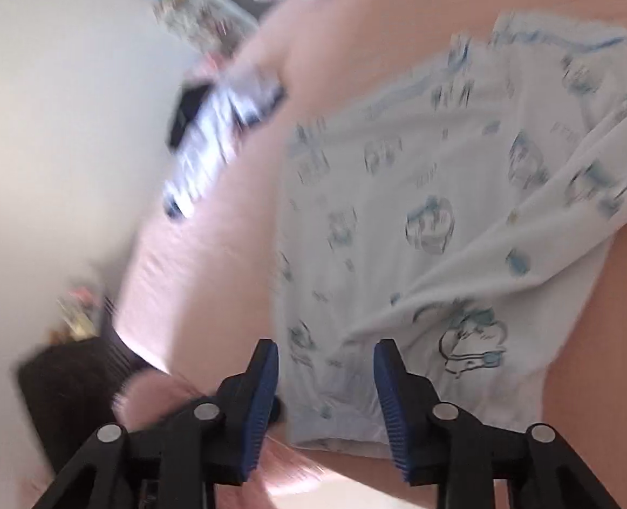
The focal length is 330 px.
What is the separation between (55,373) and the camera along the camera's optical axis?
0.388 ft

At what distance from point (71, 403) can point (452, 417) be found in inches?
6.34

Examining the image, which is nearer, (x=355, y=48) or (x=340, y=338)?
(x=340, y=338)

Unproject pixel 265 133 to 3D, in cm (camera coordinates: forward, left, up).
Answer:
(47.0, 7.1, 17.8)

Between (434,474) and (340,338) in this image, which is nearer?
(434,474)

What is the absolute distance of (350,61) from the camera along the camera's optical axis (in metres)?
0.396

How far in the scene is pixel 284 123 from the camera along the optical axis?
0.438m

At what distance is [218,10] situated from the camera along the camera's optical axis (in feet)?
7.288

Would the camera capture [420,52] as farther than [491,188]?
Yes

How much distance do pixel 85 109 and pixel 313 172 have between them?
7.377 feet

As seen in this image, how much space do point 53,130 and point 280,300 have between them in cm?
226.1

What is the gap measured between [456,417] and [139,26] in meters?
2.880

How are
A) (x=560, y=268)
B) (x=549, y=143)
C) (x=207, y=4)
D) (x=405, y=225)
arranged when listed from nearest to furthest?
1. (x=560, y=268)
2. (x=549, y=143)
3. (x=405, y=225)
4. (x=207, y=4)

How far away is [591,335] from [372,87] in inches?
12.40

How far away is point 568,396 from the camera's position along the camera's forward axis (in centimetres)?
11.4

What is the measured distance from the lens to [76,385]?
0.129 meters

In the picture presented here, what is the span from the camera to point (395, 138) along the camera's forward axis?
0.254m

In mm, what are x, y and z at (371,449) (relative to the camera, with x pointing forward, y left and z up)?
(164, -32, -109)

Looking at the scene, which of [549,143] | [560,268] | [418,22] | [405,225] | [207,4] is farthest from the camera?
[207,4]

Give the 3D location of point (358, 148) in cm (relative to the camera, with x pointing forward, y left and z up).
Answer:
(28.6, -3.9, 9.4)

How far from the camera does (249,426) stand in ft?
0.252

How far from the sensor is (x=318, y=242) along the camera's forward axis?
268mm

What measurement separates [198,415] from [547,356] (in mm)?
139
